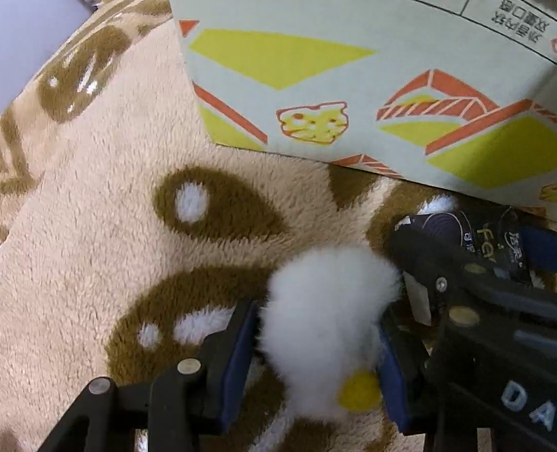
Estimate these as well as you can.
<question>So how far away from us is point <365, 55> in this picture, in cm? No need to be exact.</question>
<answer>It's 8 centimetres away.</answer>
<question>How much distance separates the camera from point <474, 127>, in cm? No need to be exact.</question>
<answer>Approximately 9 centimetres.</answer>
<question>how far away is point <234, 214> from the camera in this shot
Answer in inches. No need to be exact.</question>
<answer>It's 5 inches away.</answer>
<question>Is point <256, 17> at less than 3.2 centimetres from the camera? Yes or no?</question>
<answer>No</answer>
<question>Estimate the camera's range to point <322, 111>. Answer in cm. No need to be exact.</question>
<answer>Approximately 11 centimetres.</answer>
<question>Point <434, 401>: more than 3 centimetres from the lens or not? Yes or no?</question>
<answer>Yes</answer>
